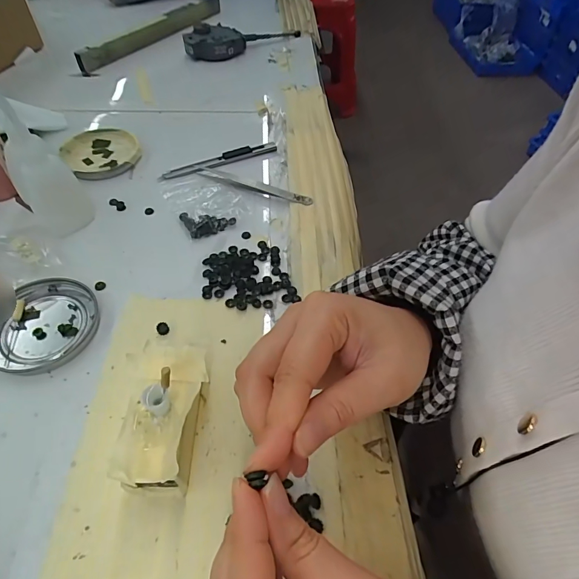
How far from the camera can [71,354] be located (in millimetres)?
281

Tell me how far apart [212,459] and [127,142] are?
0.36m

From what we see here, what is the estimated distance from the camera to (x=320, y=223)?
36.6 centimetres

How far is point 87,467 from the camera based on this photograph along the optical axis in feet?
0.77

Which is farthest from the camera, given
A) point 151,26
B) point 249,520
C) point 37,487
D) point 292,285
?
point 151,26

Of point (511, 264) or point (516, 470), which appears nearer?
point (516, 470)

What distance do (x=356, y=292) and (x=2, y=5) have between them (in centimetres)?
62.8

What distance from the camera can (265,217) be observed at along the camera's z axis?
1.228ft

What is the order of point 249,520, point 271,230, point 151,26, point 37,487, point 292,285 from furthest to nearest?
point 151,26
point 271,230
point 292,285
point 37,487
point 249,520

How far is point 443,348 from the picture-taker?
0.755 feet

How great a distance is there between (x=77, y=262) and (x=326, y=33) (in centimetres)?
196.1

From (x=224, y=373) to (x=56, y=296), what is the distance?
15.2cm

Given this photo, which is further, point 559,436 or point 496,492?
point 496,492

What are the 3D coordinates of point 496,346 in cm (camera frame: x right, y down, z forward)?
(11.3, 3.1, 21.4)

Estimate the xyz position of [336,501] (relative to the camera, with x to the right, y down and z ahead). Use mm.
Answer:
(28, 124, 230)

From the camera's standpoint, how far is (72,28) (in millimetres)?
718

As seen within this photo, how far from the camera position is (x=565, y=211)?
0.695 feet

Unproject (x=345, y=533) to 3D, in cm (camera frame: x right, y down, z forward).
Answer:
(3.2, 13.7, 22.1)

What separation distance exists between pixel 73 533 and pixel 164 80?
62.1 centimetres

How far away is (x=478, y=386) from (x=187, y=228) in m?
0.27

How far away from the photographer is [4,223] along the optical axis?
0.36 metres

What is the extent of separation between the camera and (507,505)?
0.19 meters

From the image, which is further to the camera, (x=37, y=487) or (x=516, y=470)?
(x=37, y=487)
